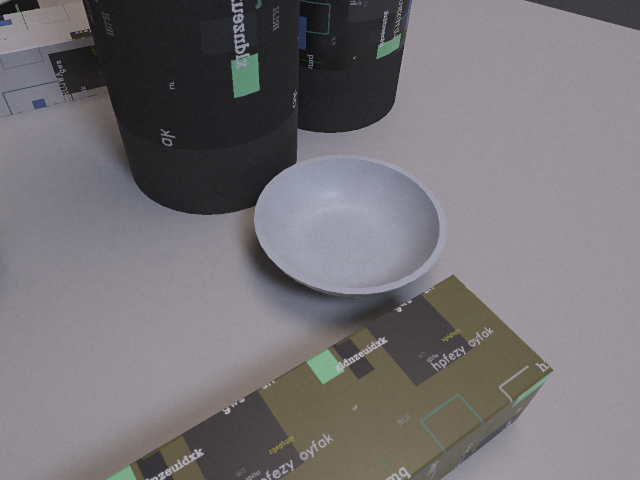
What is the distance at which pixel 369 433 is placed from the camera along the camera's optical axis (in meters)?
0.157

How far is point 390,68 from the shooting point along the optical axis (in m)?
0.300

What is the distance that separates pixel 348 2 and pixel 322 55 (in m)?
0.029

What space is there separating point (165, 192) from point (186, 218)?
0.62 inches

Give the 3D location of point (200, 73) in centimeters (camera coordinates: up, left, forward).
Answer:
(6.3, 4.6, 20.8)

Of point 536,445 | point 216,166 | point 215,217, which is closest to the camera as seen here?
point 536,445

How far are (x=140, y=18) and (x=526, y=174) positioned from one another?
0.680ft

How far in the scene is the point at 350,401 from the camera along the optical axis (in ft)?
0.535

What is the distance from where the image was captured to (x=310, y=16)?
262 millimetres

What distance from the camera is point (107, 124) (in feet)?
1.013

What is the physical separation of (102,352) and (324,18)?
0.590 ft

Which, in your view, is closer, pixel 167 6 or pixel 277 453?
pixel 277 453

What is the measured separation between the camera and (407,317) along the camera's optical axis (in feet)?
0.603

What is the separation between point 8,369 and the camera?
0.680 feet

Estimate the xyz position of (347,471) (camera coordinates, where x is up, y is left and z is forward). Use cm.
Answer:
(-6.3, -0.8, 15.0)

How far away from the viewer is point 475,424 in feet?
0.525

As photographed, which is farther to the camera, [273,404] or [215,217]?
[215,217]
